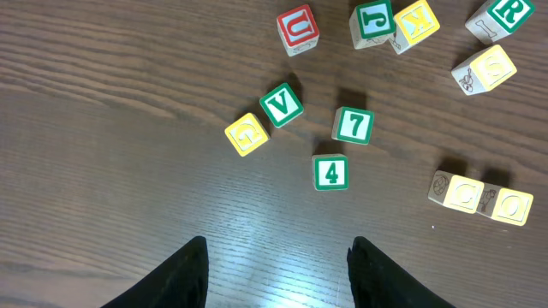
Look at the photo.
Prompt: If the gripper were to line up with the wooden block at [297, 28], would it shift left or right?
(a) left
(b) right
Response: (b) right

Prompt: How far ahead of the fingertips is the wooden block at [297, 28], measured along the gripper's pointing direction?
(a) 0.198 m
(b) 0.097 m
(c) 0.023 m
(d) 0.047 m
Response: (a) 0.198 m

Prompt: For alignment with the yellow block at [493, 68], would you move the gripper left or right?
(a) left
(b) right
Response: (b) right

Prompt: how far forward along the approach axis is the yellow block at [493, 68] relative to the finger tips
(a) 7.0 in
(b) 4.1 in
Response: (a) 7.0 in

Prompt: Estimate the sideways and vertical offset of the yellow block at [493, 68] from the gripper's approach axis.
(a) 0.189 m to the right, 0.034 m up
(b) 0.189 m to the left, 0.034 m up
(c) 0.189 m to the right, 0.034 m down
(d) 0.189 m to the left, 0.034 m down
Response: (a) 0.189 m to the right, 0.034 m up

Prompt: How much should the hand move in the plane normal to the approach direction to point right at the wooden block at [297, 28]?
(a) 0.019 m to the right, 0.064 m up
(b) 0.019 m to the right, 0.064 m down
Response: (a) 0.019 m to the right, 0.064 m up

